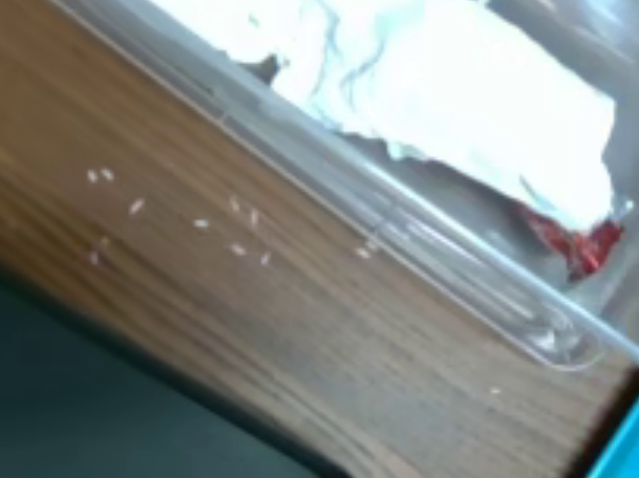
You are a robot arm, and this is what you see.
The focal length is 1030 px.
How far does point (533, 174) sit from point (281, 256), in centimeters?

11.7

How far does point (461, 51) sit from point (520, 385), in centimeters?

15.7

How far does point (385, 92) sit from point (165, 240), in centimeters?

11.6

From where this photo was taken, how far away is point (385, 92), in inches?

16.7

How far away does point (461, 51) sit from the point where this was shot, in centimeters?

42.3

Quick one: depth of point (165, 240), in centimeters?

45.2

